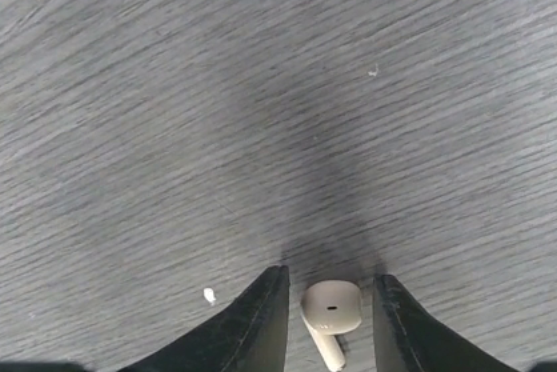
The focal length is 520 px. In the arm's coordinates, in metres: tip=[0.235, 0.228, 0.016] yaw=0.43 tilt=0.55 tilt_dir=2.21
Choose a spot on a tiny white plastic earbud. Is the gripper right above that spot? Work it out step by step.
Tiny white plastic earbud: at (332, 300)
Going straight down, the gripper lands at: (328, 273)
Offset right in the picture ~ 0.002 m
Offset up in the picture ~ -0.006 m
Picture right, in the arm's axes = (cos(yaw), sin(yaw)) = (cos(0.43), sin(0.43)) = (0.909, 0.417)
Picture up, in the arm's axes = (-sin(yaw), cos(yaw)) = (-0.417, 0.909)
Move = offset right * picture right + offset up * picture up = 0.002 * (0.909, 0.417) + (-0.006) * (-0.417, 0.909) = (0.004, -0.005) m
Goal = tip + move = (0.235, 0.228) + (0.004, -0.005) = (0.239, 0.223) m
Distance to move = sqrt(0.004**2 + (-0.005)**2) = 0.006 m
Lined up (within 0.02 m)? 0.006 < 0.02, so yes
